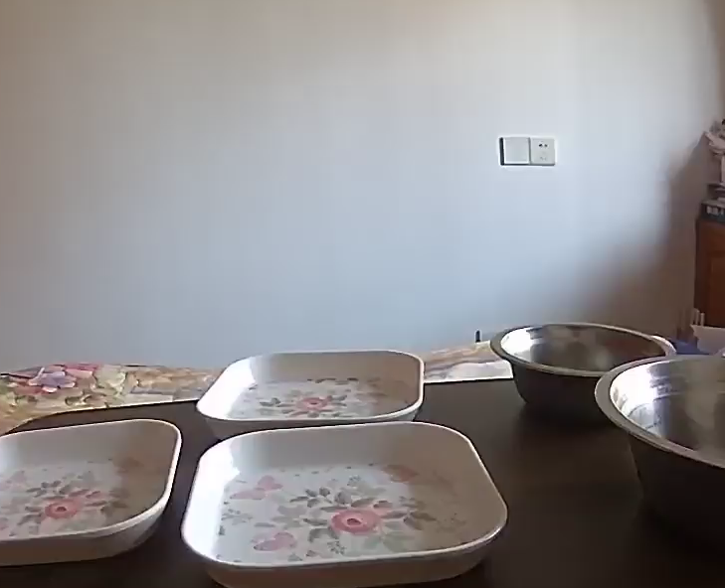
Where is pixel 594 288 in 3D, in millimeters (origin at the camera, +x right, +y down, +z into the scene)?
(726, -38, 2278)

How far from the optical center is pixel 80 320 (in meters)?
2.158

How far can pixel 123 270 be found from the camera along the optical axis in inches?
84.57

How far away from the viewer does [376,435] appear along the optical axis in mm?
422

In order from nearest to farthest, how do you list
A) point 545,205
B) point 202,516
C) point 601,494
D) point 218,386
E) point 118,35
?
point 202,516, point 601,494, point 218,386, point 118,35, point 545,205

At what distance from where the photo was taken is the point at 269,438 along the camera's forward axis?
1.373ft

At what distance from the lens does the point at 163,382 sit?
56.12 inches

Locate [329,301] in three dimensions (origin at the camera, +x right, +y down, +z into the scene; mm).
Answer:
(-97, 22, 2218)

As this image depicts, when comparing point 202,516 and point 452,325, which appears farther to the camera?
point 452,325

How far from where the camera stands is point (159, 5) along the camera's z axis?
202.6 cm

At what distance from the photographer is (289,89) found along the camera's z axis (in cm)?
210.6

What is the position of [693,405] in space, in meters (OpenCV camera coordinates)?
(0.189, 0.056, 0.392)

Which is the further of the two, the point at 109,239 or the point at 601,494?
the point at 109,239

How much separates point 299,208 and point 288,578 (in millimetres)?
1915

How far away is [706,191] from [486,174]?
0.744 metres

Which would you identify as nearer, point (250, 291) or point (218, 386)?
point (218, 386)

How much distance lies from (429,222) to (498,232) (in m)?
0.213

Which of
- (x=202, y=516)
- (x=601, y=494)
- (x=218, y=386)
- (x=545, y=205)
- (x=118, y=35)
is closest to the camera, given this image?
(x=202, y=516)

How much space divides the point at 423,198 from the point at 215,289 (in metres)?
0.666

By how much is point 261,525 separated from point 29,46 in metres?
2.095

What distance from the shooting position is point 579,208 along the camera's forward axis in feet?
7.326

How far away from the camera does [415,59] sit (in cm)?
212.3

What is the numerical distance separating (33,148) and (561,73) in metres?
1.582
